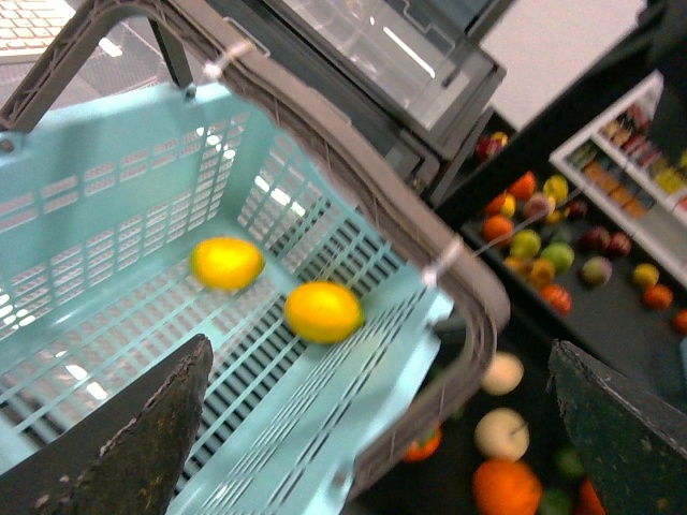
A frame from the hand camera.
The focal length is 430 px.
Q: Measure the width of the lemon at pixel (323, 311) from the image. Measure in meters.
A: ~0.076 meters
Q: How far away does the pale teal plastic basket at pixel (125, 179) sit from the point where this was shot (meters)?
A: ~0.339 meters
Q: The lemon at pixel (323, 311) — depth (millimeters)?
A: ~459 millimeters
